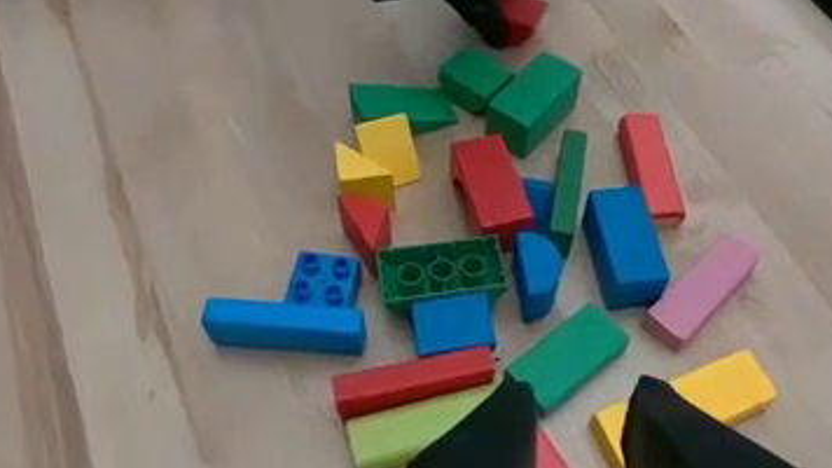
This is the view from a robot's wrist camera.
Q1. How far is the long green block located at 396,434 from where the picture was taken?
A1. 13.7in

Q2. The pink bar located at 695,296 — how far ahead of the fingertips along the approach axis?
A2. 10.9in

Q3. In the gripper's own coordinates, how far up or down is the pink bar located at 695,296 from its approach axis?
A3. Down by 3.8in

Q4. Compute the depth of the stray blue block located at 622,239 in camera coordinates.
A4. 15.7in

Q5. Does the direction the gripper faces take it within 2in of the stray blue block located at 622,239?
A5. No

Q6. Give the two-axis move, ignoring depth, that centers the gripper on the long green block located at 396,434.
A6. Left by 2.6in, down by 5.3in

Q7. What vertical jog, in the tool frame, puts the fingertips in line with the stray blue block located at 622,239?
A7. Down by 2.6in

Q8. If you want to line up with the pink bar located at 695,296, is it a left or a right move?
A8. Right

